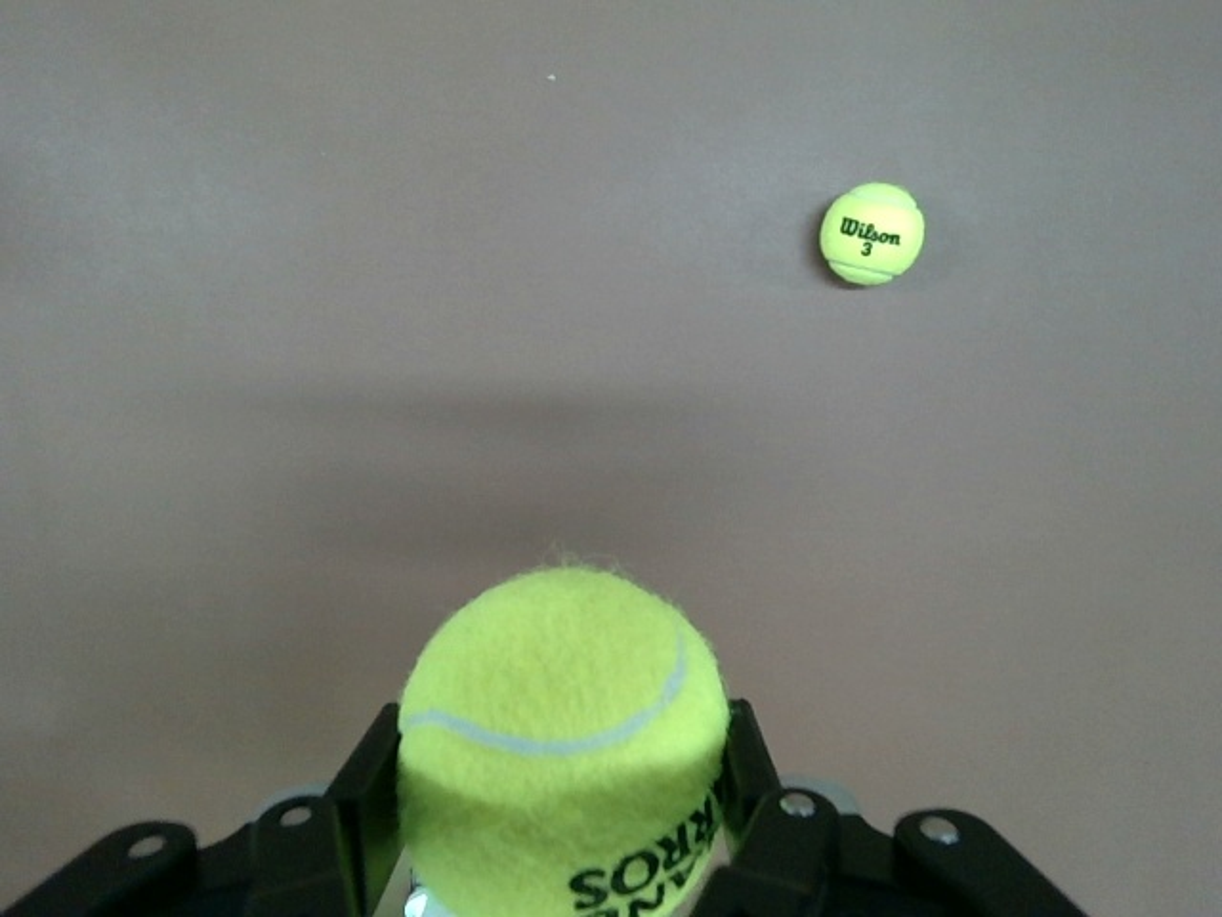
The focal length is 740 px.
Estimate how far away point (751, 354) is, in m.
0.574
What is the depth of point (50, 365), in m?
0.618
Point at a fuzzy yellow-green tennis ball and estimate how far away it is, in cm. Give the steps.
Location: (566, 707)
Edges: (401, 742), (724, 742)
Size in the image = 724 - 401 = 323 px
Physical size ≈ 5.6 cm
Distance = focal length * physical size / size in the image = 740 * 5.6 / 323 = 12.8 cm
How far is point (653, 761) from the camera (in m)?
0.117
